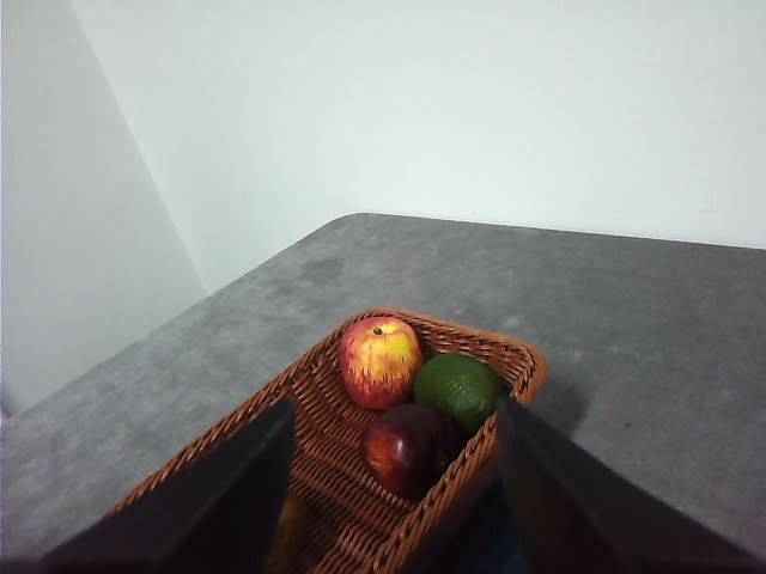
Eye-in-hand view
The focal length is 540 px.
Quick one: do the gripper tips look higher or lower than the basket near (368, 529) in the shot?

higher

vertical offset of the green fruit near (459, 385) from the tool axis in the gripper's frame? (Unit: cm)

13.2 cm down

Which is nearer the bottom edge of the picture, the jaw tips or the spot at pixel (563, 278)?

the jaw tips

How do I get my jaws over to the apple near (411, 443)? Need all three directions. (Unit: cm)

1.1 cm right, 14.5 cm down, 17.9 cm forward

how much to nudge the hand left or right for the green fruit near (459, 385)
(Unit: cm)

4.7 cm right

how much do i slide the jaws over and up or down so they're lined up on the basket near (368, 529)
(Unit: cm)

1.7 cm left, 20.7 cm down

